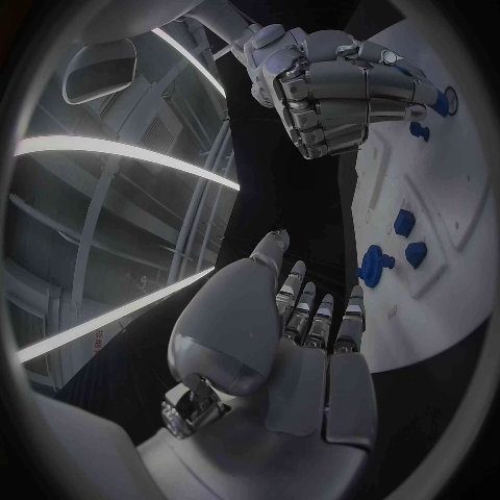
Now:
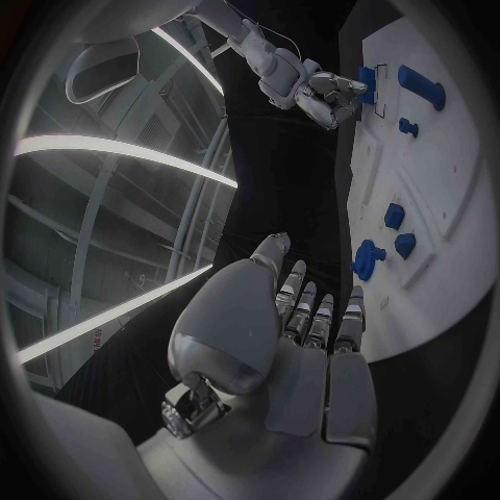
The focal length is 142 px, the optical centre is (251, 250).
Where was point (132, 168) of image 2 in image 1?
[135, 170]
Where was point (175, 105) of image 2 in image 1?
[177, 107]
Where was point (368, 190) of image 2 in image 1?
[375, 193]
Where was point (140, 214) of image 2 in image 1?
[142, 215]
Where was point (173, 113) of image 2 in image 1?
[175, 115]
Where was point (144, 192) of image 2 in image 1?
[146, 194]
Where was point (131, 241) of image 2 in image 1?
[133, 242]
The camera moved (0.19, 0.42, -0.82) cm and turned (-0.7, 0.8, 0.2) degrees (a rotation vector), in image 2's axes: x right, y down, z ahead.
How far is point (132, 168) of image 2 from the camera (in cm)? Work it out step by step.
Same point in image 1: (135, 170)
Lens distortion: too large to triangulate
Estimated depth ≈ 152.0 cm
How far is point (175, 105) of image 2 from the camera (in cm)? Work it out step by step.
Same point in image 1: (177, 107)
Lens distortion: too large to triangulate
Estimated depth ≈ 198.4 cm
